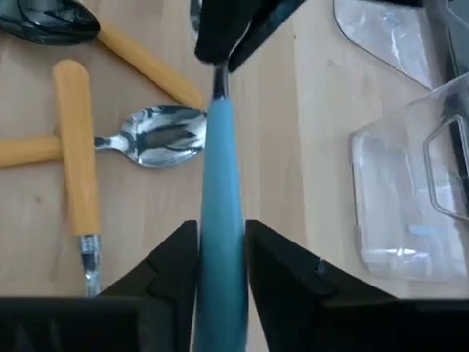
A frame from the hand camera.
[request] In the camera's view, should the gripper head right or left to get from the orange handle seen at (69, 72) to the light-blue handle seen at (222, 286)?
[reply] Right.
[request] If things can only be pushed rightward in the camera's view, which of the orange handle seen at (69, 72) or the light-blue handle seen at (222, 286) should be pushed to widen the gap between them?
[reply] The light-blue handle.
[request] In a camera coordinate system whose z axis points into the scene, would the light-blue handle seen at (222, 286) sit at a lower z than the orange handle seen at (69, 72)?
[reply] Yes.
